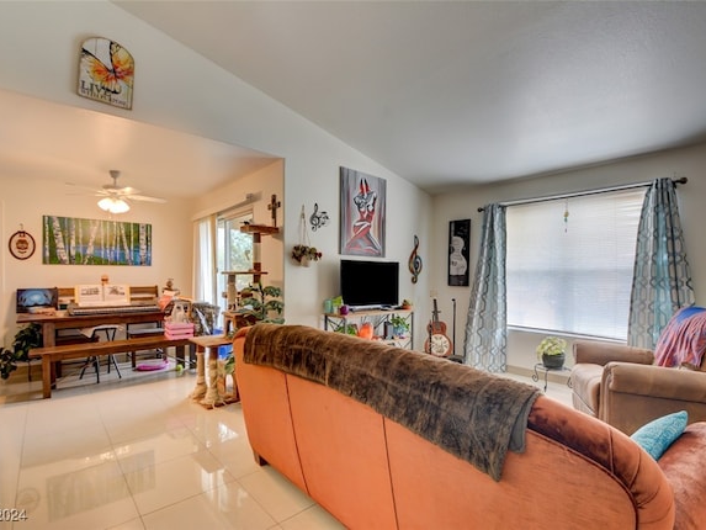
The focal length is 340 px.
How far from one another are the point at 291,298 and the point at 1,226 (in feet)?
11.9

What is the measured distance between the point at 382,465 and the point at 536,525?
0.51 meters

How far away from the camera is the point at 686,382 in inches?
77.0

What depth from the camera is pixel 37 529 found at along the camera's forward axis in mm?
1543

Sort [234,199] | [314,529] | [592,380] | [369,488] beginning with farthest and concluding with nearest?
[234,199], [592,380], [314,529], [369,488]

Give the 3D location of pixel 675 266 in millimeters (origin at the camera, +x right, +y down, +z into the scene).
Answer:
(2877, 16, 3018)

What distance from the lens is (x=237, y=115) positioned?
3108 mm

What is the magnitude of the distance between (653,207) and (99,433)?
5025 millimetres

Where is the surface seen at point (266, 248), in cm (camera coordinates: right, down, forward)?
(-94, -18, 365)

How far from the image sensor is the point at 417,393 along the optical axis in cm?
103

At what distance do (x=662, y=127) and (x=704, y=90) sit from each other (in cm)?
47

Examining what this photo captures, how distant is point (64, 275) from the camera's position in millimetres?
4368

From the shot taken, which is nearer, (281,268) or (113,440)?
(113,440)

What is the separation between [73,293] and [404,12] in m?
4.97

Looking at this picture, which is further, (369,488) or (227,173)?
(227,173)

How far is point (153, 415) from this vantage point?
9.08 feet

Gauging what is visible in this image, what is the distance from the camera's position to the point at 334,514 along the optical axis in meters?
1.51

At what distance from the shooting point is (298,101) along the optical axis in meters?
3.27

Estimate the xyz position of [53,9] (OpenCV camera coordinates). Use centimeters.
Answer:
(-201, -171, 224)

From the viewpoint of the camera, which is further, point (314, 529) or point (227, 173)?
point (227, 173)

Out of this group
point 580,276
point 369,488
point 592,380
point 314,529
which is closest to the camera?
point 369,488

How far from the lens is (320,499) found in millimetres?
1584

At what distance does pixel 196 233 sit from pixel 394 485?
16.6 ft
